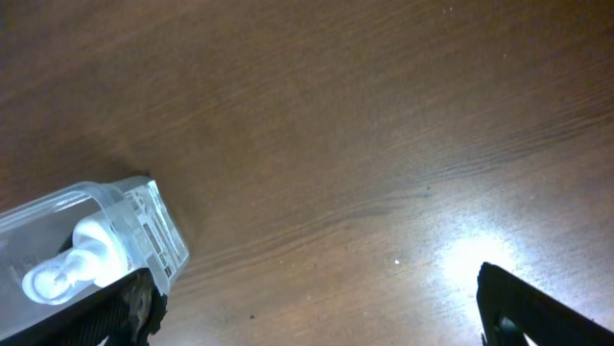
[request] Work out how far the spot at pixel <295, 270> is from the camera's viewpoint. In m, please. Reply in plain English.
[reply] Seen from the camera, the spot at pixel <295, 270> lies at a depth of 0.359m.
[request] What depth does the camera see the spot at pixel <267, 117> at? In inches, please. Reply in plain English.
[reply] The camera sees the spot at pixel <267, 117> at a depth of 12.9in.
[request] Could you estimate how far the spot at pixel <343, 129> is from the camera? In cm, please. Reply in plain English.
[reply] The spot at pixel <343, 129> has a depth from the camera of 32.9cm.
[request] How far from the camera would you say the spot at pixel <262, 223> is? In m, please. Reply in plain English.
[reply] The range from the camera to the spot at pixel <262, 223> is 0.349m.
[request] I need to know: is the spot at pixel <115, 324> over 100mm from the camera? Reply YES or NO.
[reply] NO.
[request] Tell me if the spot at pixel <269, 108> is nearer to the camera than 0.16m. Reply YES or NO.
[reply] NO.
